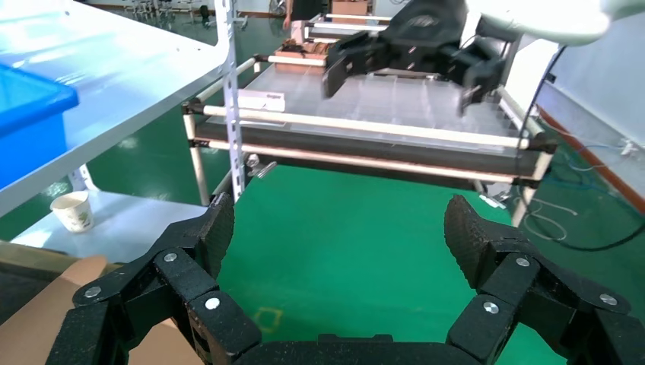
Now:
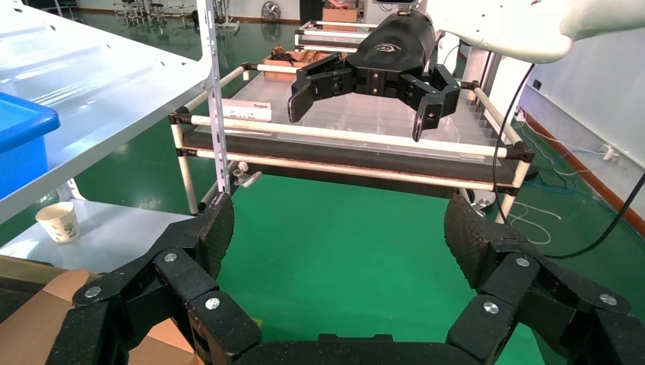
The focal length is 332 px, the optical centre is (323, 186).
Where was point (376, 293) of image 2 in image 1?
[398, 285]
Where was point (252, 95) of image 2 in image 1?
[264, 86]
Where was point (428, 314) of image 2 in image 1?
[452, 307]
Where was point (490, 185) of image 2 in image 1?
[509, 178]
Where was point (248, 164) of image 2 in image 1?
[259, 156]
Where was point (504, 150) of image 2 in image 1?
[526, 141]
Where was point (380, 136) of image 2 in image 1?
[397, 126]
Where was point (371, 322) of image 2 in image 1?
[393, 315]
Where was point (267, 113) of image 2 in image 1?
[280, 104]
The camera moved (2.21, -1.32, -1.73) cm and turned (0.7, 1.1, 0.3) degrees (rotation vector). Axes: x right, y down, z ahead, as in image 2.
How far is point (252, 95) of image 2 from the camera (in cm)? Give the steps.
Match in image 1: (264, 86)
Lens distortion: small
Without the rotation = (264, 86) rotated by (-0.7, -1.1, -0.3) degrees = (257, 90)
Parallax in x = 257 - 252 = 5 px, too small to triangulate
Depth by eye ~ 121.4 cm
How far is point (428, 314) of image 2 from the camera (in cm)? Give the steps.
Match in image 1: (452, 307)
Lens distortion: small
Without the rotation = (452, 307) rotated by (-0.7, -1.1, -0.3) degrees = (446, 310)
Parallax in x = 446 - 428 = 18 px
Pixels from centre = 446 - 323 = 123 px
Depth = (focal length * move right - pixels from centre * move ahead) / parallax = (332 * 2.21 - 123 * (-1.73)) / 18 = (733.72 - (-212.79)) / 18 = 946.51 / 18 = 52.6 cm
